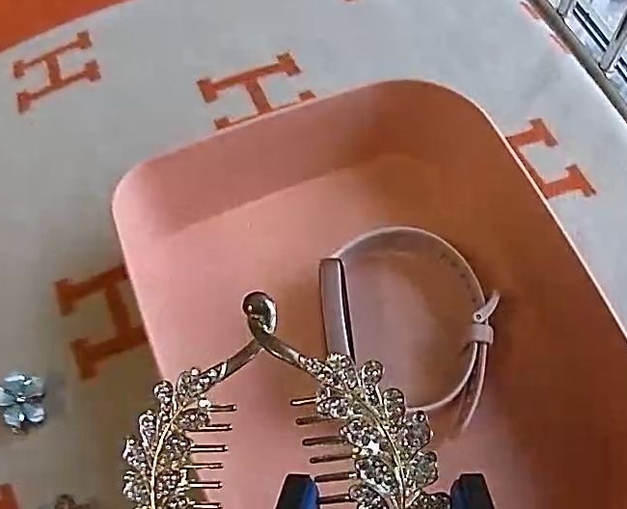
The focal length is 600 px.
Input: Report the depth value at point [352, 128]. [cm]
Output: In camera coordinates, point [352, 128] has a depth of 21.9 cm.
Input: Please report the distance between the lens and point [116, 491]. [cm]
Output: The distance between the lens and point [116, 491] is 18.7 cm.
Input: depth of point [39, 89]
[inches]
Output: The z-distance from the camera to point [39, 89] is 10.9 in.
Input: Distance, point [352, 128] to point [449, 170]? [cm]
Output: Point [352, 128] and point [449, 170] are 4.0 cm apart.
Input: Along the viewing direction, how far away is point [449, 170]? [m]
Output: Relative to the camera, point [449, 170] sits at a depth of 0.222 m.
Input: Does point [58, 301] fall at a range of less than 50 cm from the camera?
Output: Yes.
